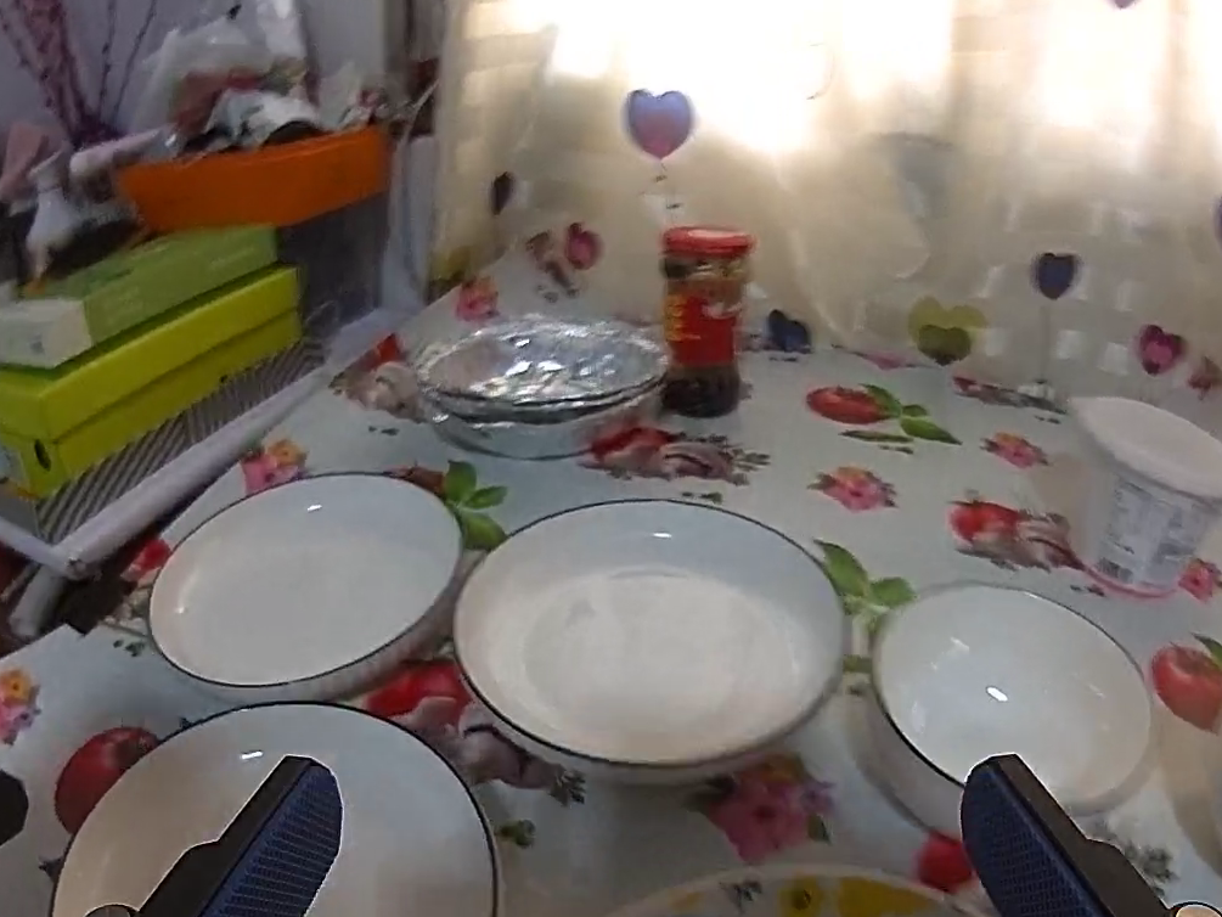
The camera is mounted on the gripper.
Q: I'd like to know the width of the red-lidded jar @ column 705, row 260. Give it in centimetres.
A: 5.4 centimetres
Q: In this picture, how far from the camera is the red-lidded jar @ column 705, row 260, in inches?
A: 19.3 inches
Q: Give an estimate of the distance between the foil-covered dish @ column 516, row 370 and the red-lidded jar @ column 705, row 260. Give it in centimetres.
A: 18.0 centimetres
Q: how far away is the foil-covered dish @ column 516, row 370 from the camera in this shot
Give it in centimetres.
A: 58.1 centimetres
